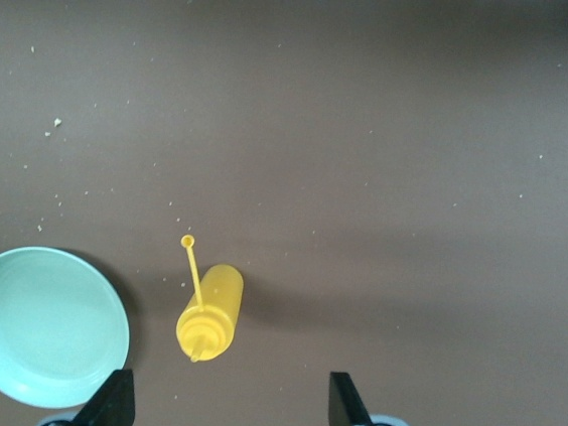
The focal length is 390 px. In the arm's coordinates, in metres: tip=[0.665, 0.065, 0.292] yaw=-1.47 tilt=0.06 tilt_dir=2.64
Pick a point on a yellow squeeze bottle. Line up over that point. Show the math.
Yellow squeeze bottle: at (207, 321)
Where the gripper would land: (256, 253)
Offset right in the image ≈ -0.036 m
Offset up in the image ≈ -0.028 m
Image right, in the arm's axes = (cos(yaw), sin(yaw)) = (cos(-1.47), sin(-1.47)) = (0.101, -0.995)
Image up, in the arm's axes = (-sin(yaw), cos(yaw)) = (0.995, 0.101)
Move = offset right × image right + offset up × image up = -0.036 × (0.101, -0.995) + (-0.028) × (0.995, 0.101) = (-0.031, 0.033) m
New position = tip + move = (0.665, 0.065) + (-0.031, 0.033) = (0.634, 0.098) m
Length of the move = √((-0.031)² + 0.033²) = 0.045 m
Lined up to begin with (within 0.02 m)? 0.045 ≥ 0.02, so no
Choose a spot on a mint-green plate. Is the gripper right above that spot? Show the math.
Mint-green plate: at (43, 322)
Where the gripper would land: (256, 253)
Offset right in the image ≈ -0.260 m
Offset up in the image ≈ -0.082 m
Image right, in the arm's axes = (cos(yaw), sin(yaw)) = (cos(-1.47), sin(-1.47)) = (0.101, -0.995)
Image up, in the arm's axes = (-sin(yaw), cos(yaw)) = (0.995, 0.101)
Move = offset right × image right + offset up × image up = -0.260 × (0.101, -0.995) + (-0.082) × (0.995, 0.101) = (-0.108, 0.250) m
New position = tip + move = (0.665, 0.065) + (-0.108, 0.250) = (0.557, 0.315) m
Length of the move = √((-0.108)² + 0.250²) = 0.272 m
Lined up (within 0.02 m)? 0.272 ≥ 0.02, so no
